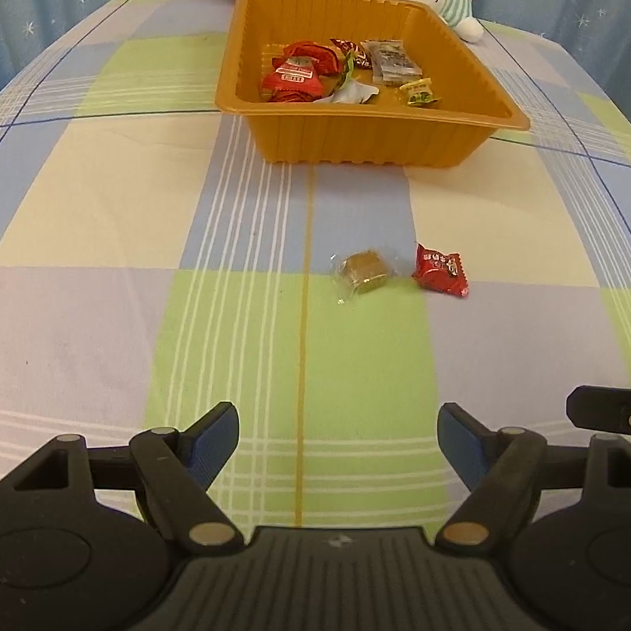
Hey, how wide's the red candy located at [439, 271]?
22 mm
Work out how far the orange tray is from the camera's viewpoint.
271 mm
